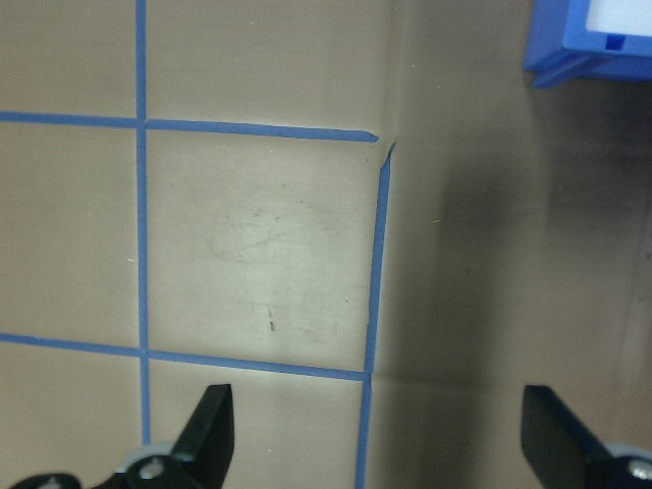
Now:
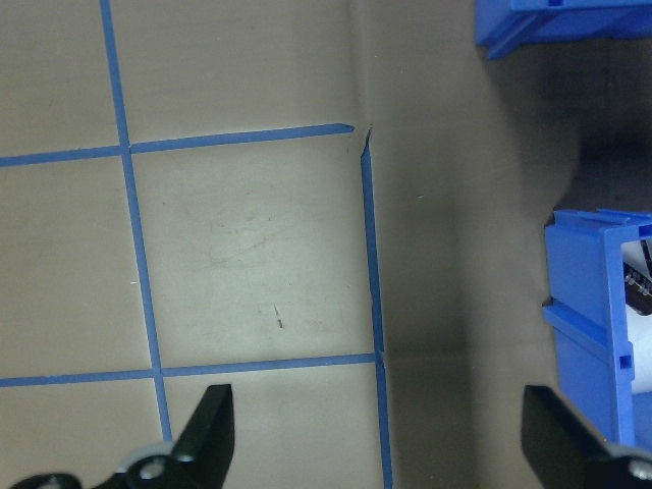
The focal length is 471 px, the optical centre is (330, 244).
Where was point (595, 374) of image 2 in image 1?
hidden
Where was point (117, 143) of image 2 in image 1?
[134, 115]
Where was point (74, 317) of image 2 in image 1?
[69, 284]
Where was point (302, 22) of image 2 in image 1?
[341, 17]
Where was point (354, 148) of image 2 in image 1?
[374, 159]
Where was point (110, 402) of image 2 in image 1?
[93, 374]
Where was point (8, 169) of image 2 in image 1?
[23, 126]
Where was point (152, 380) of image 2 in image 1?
[137, 360]
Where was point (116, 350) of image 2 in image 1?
[106, 324]
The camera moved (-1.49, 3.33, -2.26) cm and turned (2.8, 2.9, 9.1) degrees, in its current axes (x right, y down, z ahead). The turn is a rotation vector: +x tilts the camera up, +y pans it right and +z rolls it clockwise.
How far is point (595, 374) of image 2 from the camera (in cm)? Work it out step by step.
Same point in image 1: hidden, so can't triangulate
Depth by eye ≈ 39.8 cm
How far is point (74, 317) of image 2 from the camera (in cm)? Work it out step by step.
Same point in image 1: (69, 284)
Lens distortion: small
Corrected for the turn = (69, 284) rotated by (-2.8, -2.9, -9.1) degrees = (47, 353)
Disparity in y = 353 - 317 = 36 px
Pixels from centre = 353 - 244 = 109 px
Depth = (focal length × move down - pixels from centre × move ahead) / disparity = (471 × 3.33 - 109 × (-2.26)) / 36 = (1568.43 - (-246.34)) / 36 = 1814.77 / 36 = 50.4 cm
